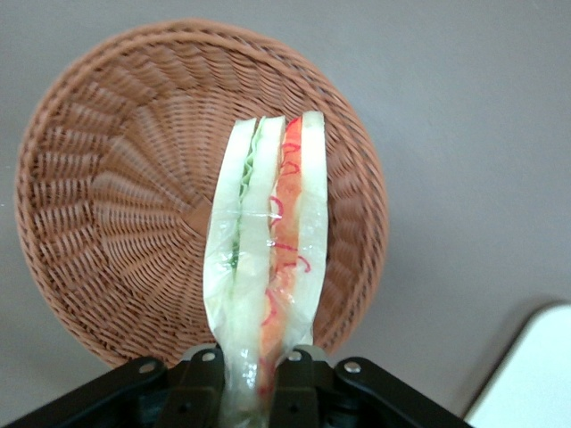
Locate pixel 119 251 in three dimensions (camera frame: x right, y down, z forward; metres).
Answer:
(-0.155, 0.031, 0.319)

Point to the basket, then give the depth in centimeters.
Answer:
[117,224], 31.3 centimeters

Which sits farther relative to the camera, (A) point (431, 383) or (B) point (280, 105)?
(A) point (431, 383)

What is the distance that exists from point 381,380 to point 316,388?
2.0cm

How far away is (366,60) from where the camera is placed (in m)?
0.28

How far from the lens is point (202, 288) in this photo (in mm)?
320

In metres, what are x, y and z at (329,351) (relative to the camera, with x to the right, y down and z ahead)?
(0.032, 0.103, 0.268)

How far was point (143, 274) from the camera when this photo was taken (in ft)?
1.05

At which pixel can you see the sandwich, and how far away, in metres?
(268, 259), 0.143 metres

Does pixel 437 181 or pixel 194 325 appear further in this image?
pixel 194 325

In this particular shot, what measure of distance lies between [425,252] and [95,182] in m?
0.30

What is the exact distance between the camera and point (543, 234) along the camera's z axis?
293mm

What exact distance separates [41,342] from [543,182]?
1.652 ft

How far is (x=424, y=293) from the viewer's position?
0.31m

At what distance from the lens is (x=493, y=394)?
1.058 feet

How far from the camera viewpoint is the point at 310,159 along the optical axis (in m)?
0.16

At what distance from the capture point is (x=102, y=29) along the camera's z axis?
295 mm

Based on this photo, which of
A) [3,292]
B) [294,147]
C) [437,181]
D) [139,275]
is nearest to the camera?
[294,147]
